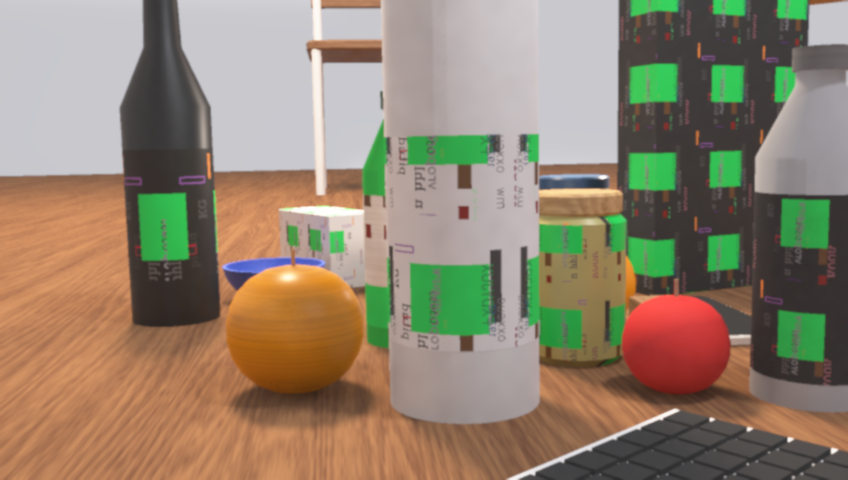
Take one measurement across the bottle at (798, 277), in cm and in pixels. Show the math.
True size ≈ 20.2 cm
Endpoints: (798, 47), (798, 409)
Apparent size = 409 - 47 = 362 px
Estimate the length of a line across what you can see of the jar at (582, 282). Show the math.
True size ≈ 11.7 cm
Endpoints: (582, 189), (582, 366)
Apparent size = 366 - 189 = 177 px
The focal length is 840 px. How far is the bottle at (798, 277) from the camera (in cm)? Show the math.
Depth = focal length × true size / apparent size = 840 × 20.2 / 362 = 46.9 cm
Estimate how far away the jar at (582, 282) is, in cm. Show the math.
Depth = focal length × true size / apparent size = 840 × 11.7 / 177 = 55.5 cm
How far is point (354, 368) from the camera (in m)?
0.568
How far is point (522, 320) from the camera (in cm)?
45.8
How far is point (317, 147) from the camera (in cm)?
251.3
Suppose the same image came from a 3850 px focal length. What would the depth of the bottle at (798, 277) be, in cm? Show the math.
Depth = focal length × true size / apparent size = 3850 × 20.2 / 362 = 214.8 cm
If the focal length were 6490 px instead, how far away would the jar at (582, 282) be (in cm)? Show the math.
Depth = focal length × true size / apparent size = 6490 × 11.7 / 177 = 429.0 cm
